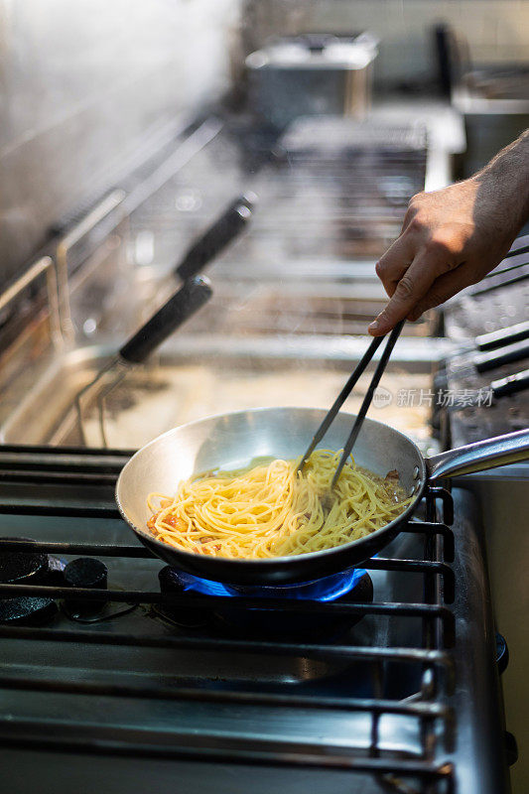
**Question:** Taking 2 metres as the threshold, is the dark metal handle seen at (x=167, y=320) beyond it from the camera? (yes/no)
**Answer:** No.

**Question:** Looking at this photo, what's the depth of the cooked pasta seen at (x=275, y=509)? I need it in m. Round it.
**Answer:** Roughly 0.99 metres from the viewpoint.

**Question:** How far off is the stove burner seen at (x=261, y=615) from the dark metal handle seen at (x=167, y=320)? I need it in m. Round it.
**Answer:** Approximately 0.37 metres.

**Question:** If you measured from the camera, how much farther would point (x=52, y=308) be than the stove burner seen at (x=261, y=615)? I need it in m. Round it.
**Answer:** About 0.60 metres.

**Question:** distance camera the metal tongs seen at (x=364, y=401)
I need it in m. Round it.
**Answer:** 0.99 metres, roughly.

